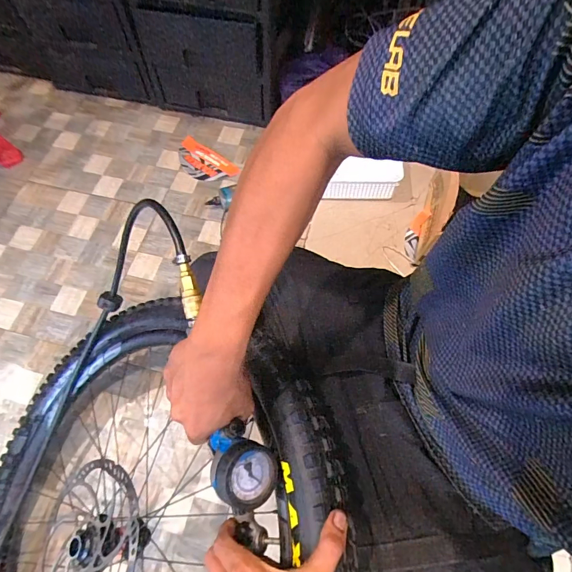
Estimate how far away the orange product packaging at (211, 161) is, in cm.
106.4
